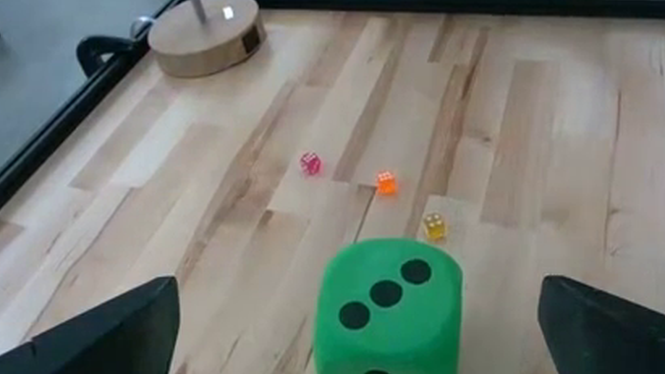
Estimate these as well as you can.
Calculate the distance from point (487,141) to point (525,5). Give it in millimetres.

213 millimetres

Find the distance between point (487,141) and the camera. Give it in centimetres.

46.7 centimetres

